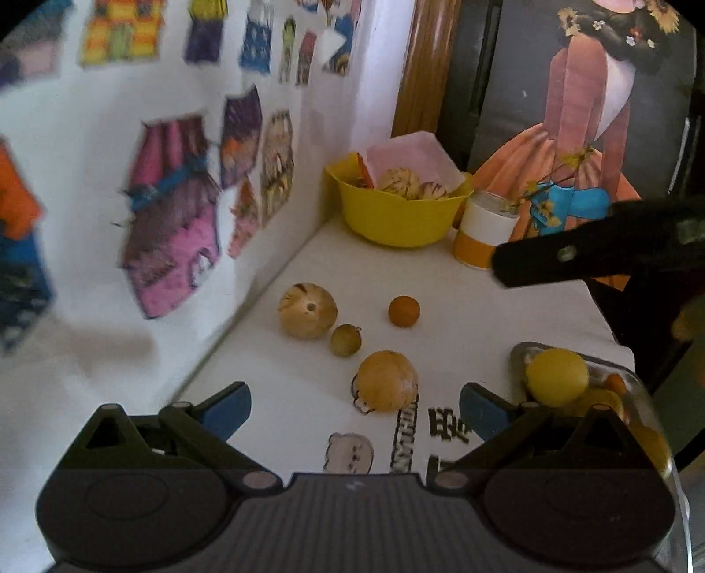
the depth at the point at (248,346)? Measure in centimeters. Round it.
That's 27 cm.

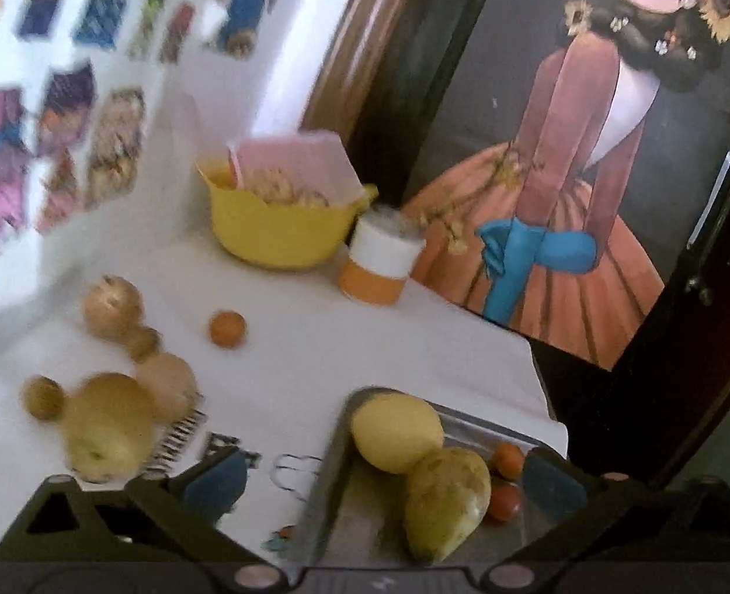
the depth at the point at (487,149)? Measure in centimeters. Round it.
That's 76 cm.

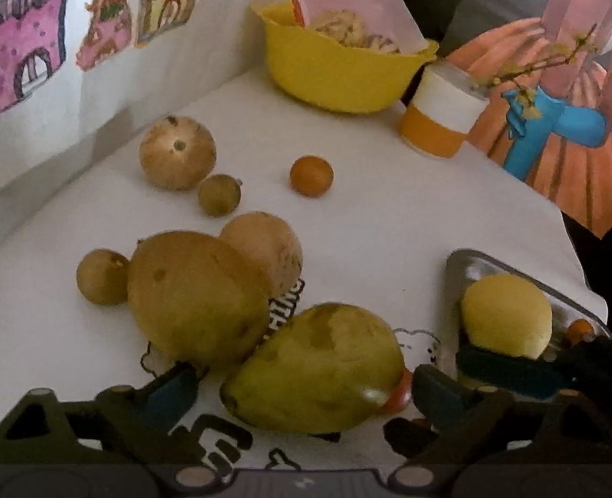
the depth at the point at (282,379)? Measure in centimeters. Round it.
That's 13 cm.

